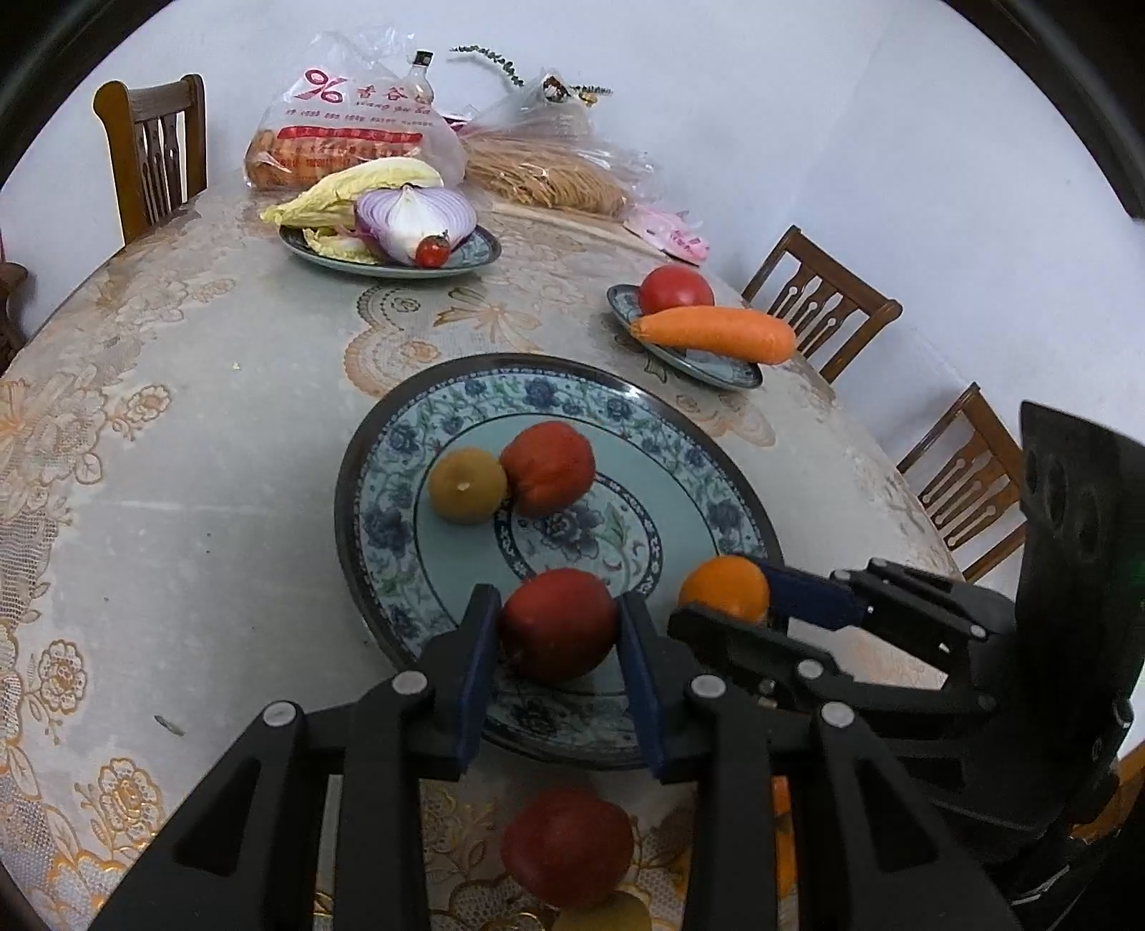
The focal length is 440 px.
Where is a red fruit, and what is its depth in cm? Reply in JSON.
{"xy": [559, 621], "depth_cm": 10.5}
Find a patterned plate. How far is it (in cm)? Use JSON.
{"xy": [722, 494], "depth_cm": 19.6}
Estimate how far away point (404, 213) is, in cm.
23.1
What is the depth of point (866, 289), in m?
0.814
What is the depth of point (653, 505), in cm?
18.8
